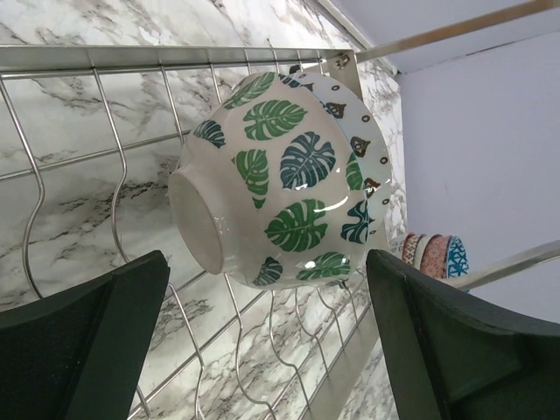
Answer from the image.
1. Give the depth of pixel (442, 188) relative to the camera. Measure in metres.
0.715 metres
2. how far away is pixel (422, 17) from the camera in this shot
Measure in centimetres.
53.8 centimetres
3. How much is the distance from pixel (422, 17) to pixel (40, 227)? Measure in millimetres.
593 millimetres
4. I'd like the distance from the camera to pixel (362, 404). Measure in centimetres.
49.9 centimetres
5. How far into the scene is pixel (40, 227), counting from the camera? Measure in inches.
6.9 inches
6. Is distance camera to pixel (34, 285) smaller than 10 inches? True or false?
True
